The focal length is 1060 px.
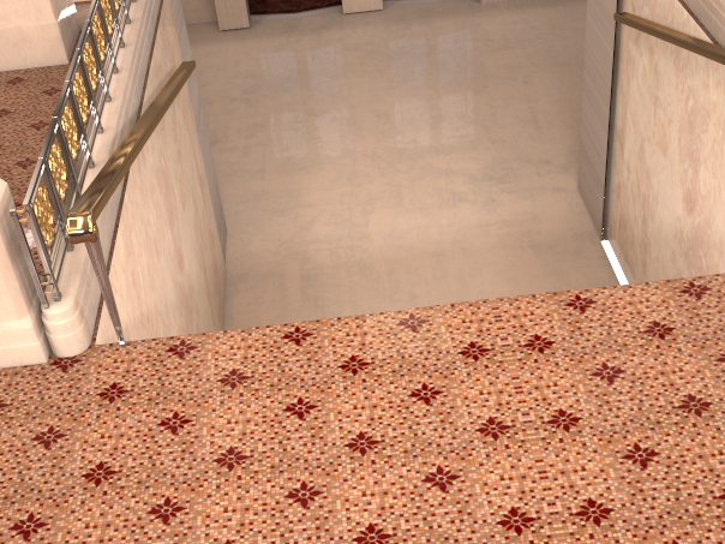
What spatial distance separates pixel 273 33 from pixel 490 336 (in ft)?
40.0

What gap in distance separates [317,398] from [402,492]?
729 mm

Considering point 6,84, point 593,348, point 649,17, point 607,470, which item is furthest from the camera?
point 649,17

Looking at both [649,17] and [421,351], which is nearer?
[421,351]

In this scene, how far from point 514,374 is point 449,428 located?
46 centimetres

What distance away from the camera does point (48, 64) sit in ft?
27.0

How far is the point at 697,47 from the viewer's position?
23.6ft

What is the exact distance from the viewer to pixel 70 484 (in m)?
4.44

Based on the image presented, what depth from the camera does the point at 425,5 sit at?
16787mm

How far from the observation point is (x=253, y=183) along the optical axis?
41.6ft

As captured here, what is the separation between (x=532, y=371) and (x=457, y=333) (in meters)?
0.45

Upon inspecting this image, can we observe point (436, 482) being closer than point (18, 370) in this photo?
Yes

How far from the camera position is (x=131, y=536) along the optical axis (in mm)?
4164

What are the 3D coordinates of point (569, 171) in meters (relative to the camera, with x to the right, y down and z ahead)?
(2.36, -1.14, 12.25)

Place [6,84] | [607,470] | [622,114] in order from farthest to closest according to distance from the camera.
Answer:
[622,114], [6,84], [607,470]

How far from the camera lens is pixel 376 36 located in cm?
1595

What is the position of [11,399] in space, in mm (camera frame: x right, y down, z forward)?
(-1651, 599, 4956)

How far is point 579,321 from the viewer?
5.07 meters

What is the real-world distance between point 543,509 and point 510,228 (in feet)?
24.4

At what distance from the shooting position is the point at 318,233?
457 inches

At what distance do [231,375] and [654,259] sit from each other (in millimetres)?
5488

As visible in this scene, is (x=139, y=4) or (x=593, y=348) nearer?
(x=593, y=348)

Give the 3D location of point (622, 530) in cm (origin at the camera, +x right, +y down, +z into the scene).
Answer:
(100, 99, 396)
